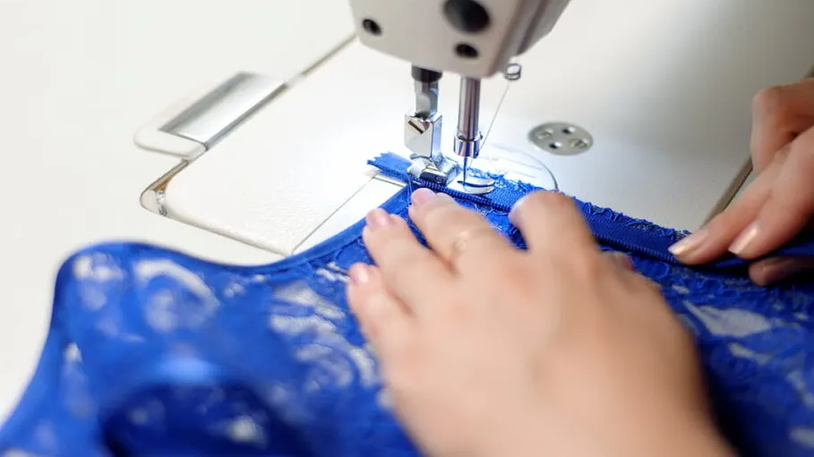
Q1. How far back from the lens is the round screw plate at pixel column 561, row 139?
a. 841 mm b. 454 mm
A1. b.

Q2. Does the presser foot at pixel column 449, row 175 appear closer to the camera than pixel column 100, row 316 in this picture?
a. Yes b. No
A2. b.

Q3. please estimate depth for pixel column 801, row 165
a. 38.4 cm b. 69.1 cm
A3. a.

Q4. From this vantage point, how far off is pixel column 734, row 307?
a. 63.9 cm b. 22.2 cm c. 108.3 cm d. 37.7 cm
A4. d.

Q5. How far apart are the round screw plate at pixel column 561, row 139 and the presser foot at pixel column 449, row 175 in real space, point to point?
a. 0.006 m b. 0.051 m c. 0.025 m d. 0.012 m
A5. b.

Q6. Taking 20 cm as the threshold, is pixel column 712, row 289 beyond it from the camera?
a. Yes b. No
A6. a.

